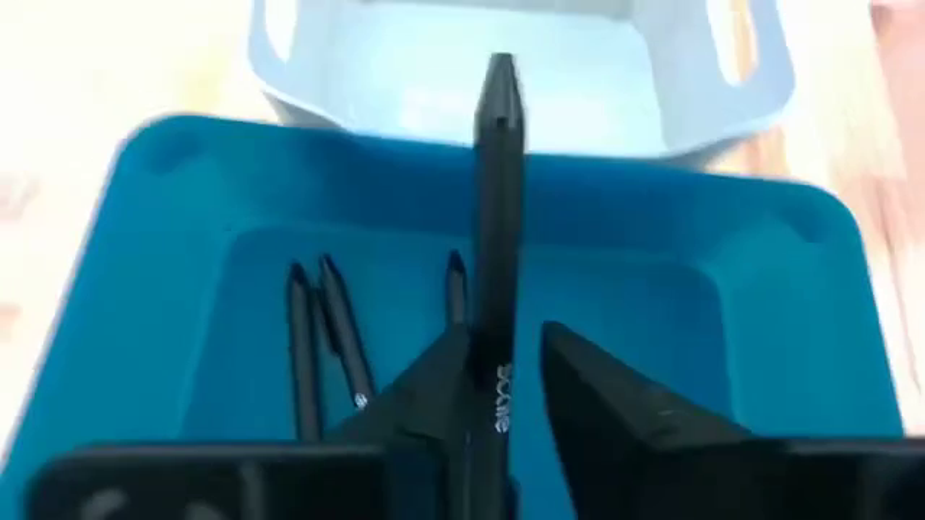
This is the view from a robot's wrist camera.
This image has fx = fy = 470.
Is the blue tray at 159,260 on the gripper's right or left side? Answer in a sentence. In the photo, the blue tray at 159,260 is found to the left of the gripper.
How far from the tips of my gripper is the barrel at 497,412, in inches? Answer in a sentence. The distance from the fingertips to the barrel at 497,412 is 0.8 inches.
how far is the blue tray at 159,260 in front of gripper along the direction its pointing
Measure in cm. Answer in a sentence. Moving straight along its axis, the tool tip reaches the level of the blue tray at 159,260 after 6.1 centimetres.
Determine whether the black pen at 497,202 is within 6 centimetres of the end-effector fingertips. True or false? True
